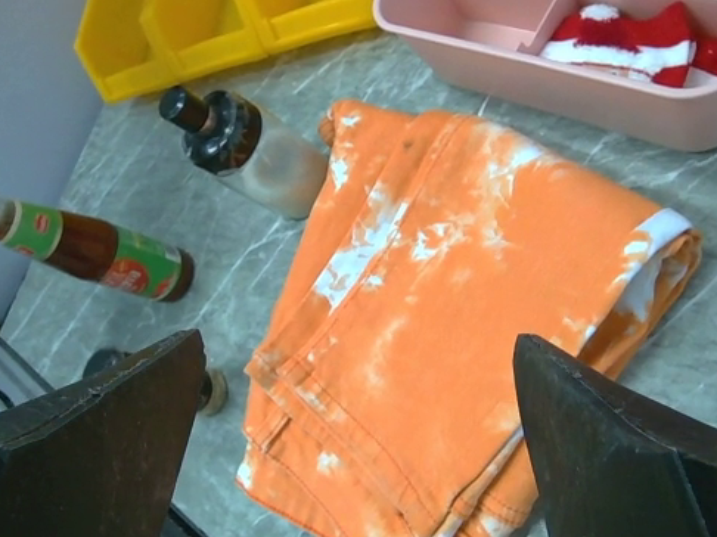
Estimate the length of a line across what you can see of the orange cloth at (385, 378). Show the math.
True size ≈ 28.5 cm
Edges: (291, 519), (541, 148)
Size in the image = √((541 − 291)² + (519 − 148)²) = 447 px
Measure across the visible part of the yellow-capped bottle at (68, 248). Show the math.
True size ≈ 4.6 cm
Edges: (62, 270), (78, 214)
Size in the image = √((78 − 62)² + (270 − 214)²) = 58 px
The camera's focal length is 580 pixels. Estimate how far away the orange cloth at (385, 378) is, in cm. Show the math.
Depth = focal length × true size / size in the image = 580 × 28.5 / 447 = 37.0 cm
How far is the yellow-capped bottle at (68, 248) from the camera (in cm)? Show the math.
Depth = focal length × true size / size in the image = 580 × 4.6 / 58 = 46.0 cm
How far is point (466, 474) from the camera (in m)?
0.314
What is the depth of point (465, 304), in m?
0.351
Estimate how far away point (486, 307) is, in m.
0.342
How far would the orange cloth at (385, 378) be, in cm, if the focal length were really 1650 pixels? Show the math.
Depth = focal length × true size / size in the image = 1650 × 28.5 / 447 = 105.2 cm
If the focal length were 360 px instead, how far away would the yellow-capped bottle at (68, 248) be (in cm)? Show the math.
Depth = focal length × true size / size in the image = 360 × 4.6 / 58 = 28.6 cm
